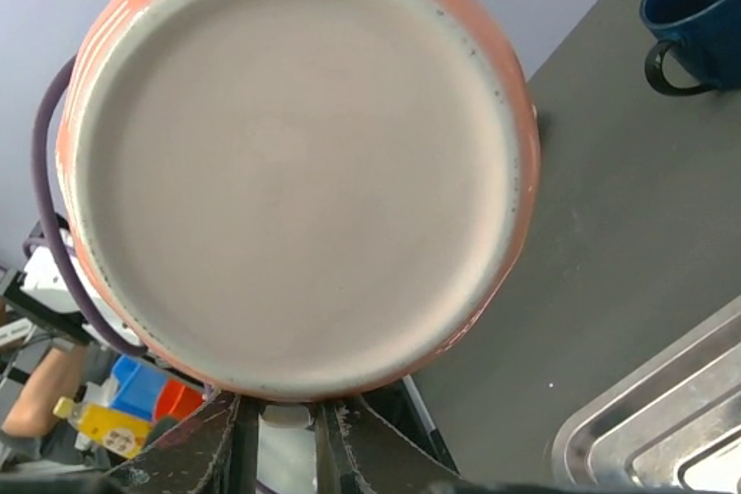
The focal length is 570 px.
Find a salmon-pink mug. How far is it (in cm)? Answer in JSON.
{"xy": [297, 142], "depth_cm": 9.7}
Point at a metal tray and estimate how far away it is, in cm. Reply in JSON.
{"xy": [681, 424], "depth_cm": 34.5}
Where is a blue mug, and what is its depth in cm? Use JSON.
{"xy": [718, 20], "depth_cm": 38.7}
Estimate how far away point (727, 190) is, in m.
0.396
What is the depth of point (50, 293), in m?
0.484
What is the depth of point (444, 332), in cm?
10.8
